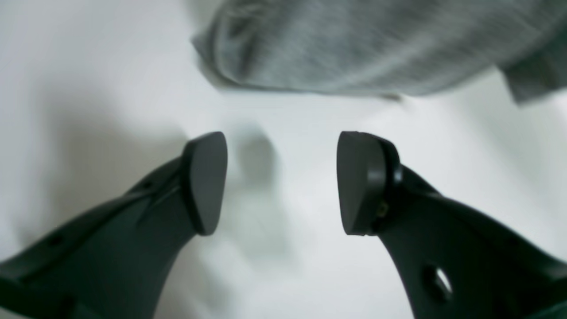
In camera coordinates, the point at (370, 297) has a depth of 148 mm.
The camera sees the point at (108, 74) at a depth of 191 mm.
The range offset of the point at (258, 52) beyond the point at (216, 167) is 38 mm.
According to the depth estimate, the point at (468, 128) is 197 mm from the camera.
